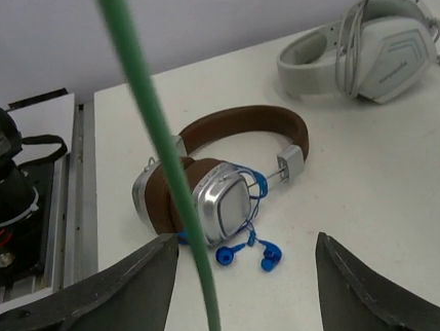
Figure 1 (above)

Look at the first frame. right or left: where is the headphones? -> right
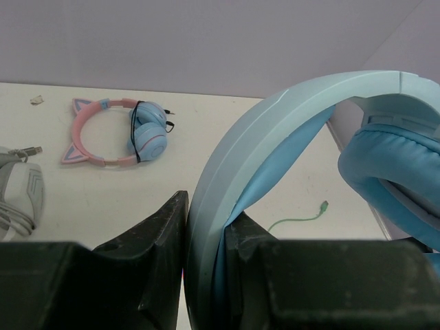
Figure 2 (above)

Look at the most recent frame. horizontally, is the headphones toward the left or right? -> left
